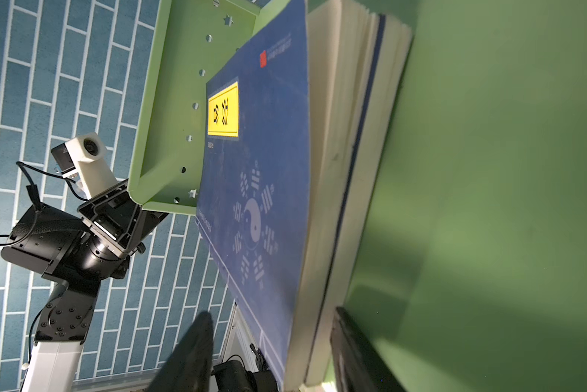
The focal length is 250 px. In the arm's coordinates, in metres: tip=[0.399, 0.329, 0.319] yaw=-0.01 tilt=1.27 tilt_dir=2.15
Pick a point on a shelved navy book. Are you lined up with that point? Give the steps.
Shelved navy book: pixel (293, 147)
Spot straight below the gripper: (280, 322)
Error right in the picture ≈ 0.030 m
Error up in the picture ≈ 0.054 m
Picture right, in the arm's axes = (cos(yaw), sin(yaw)) = (cos(-0.01), sin(-0.01)) = (1.000, -0.010)
Picture up, in the arm's axes = (-sin(yaw), cos(yaw)) = (0.010, 1.000)
Move = error right × picture right + error up × picture up = 0.030 × (1.000, -0.010) + 0.054 × (0.010, 1.000) = (0.031, 0.054) m
New position = tip + move = (0.399, 0.329) + (0.031, 0.054) = (0.430, 0.383) m
Distance to move = √(0.031² + 0.054²) = 0.062 m
Lined up (within 0.02 m)? 0.062 ≥ 0.02, so no
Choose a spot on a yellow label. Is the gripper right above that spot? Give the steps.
Yellow label: pixel (223, 106)
Spot straight below the gripper: (280, 322)
Error right in the picture ≈ -0.046 m
Error up in the picture ≈ 0.128 m
Picture right, in the arm's axes = (cos(yaw), sin(yaw)) = (cos(-0.01), sin(-0.01)) = (1.000, -0.010)
Picture up, in the arm's axes = (-sin(yaw), cos(yaw)) = (0.010, 1.000)
Move = error right × picture right + error up × picture up = -0.046 × (1.000, -0.010) + 0.128 × (0.010, 1.000) = (-0.045, 0.128) m
New position = tip + move = (0.399, 0.329) + (-0.045, 0.128) = (0.354, 0.457) m
Distance to move = √((-0.045)² + 0.128²) = 0.136 m
Lined up (within 0.02 m)? 0.136 ≥ 0.02, so no
